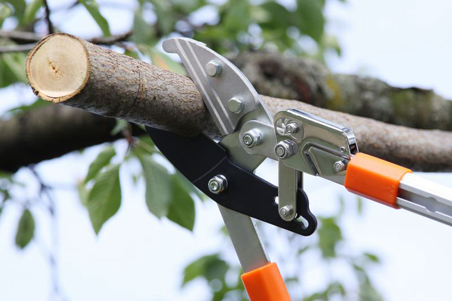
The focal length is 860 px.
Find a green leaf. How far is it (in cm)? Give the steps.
Pixel: (104, 197)
Edges: (95, 232), (113, 165)
Size in pixels = √((113 - 95)² + (232 - 165)²) = 69 px
Physical size ≈ 5.5 cm
Distance from the camera = focal length · physical size / size in pixels = 860 · 5.5 / 69 = 68.6 cm
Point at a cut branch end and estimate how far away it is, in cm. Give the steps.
Pixel: (57, 67)
Edges: (46, 99), (69, 35)
Size in pixels = √((69 - 46)² + (99 - 35)²) = 68 px
Physical size ≈ 3.9 cm
Distance from the camera = focal length · physical size / size in pixels = 860 · 3.9 / 68 = 49.3 cm
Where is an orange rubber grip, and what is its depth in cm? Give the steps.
Pixel: (374, 178)
Edges: (347, 167), (398, 188)
Size in pixels = √((398 - 347)² + (188 - 167)²) = 55 px
Physical size ≈ 3.1 cm
Distance from the camera = focal length · physical size / size in pixels = 860 · 3.1 / 55 = 48.5 cm
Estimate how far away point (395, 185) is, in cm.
47.7
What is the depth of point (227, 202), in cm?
54.3
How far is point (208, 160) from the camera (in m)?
0.548
